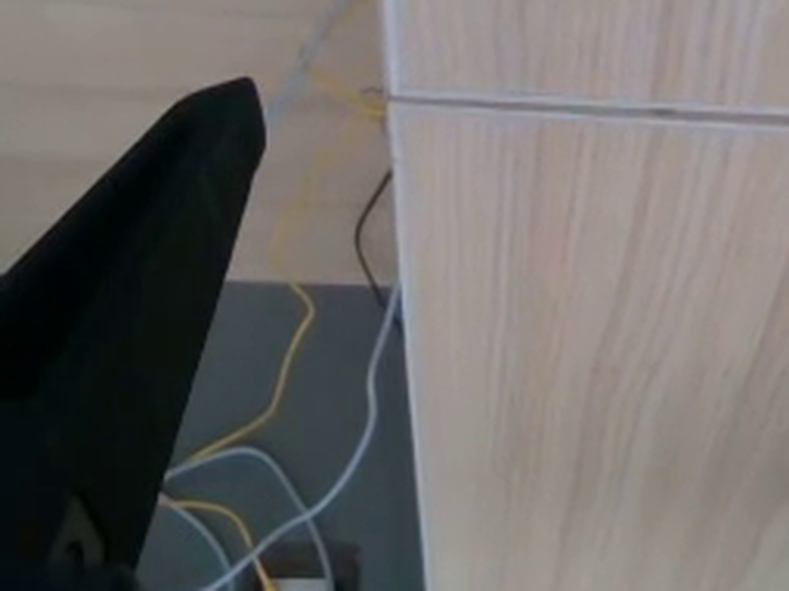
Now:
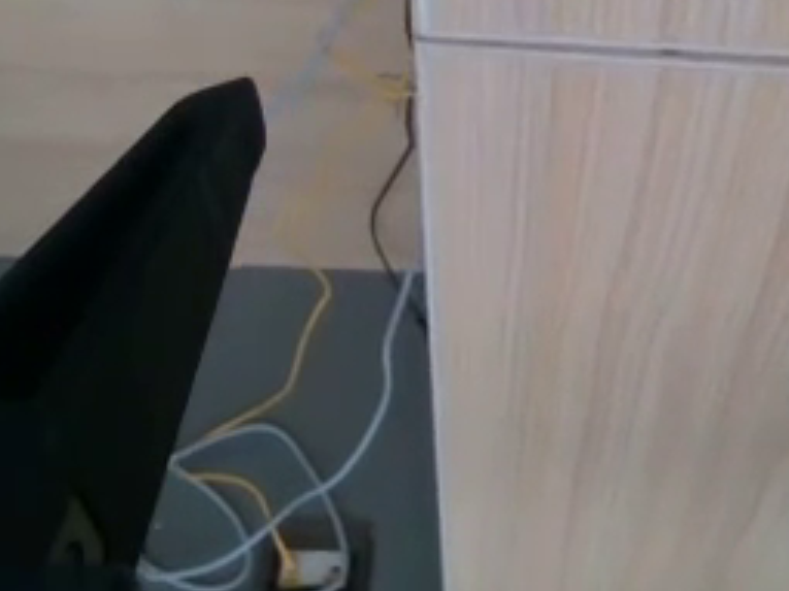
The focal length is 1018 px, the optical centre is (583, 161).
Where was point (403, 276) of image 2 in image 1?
[389, 294]
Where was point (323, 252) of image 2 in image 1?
[306, 268]
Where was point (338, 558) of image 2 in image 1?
[323, 586]
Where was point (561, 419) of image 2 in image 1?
[549, 472]
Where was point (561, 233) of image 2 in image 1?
[547, 290]
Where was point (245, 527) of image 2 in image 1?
[228, 556]
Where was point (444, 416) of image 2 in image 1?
[425, 470]
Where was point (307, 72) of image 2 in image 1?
[287, 89]
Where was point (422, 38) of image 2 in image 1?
[394, 98]
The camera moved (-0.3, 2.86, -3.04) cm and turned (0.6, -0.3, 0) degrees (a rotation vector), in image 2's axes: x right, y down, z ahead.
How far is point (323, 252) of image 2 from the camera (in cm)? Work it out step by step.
Same point in image 1: (306, 268)
Lens distortion: small
With the camera's turn undone = (306, 268) rotated by (-0.6, 0.3, 0) degrees = (311, 279)
Shift in y = 279 - 252 = 27 px
Pixels from centre = 279 - 161 = 118 px
Depth = (focal length * move down - pixels from centre * move ahead) / shift = (1018 * 2.86 - 118 * (-3.04)) / 27 = (2911.48 - (-358.72)) / 27 = 3270.2 / 27 = 121.1 cm
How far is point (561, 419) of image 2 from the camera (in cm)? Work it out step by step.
Same point in image 1: (549, 472)
Lens distortion: small
With the camera's turn undone = (549, 472) rotated by (-0.6, 0.3, 0) degrees = (554, 484)
Shift in y = 484 - 419 = 65 px
Pixels from centre = 484 - 161 = 323 px
Depth = (focal length * move down - pixels from centre * move ahead) / shift = (1018 * 2.86 - 323 * (-3.04)) / 65 = (2911.48 - (-981.92)) / 65 = 3893.4 / 65 = 59.9 cm
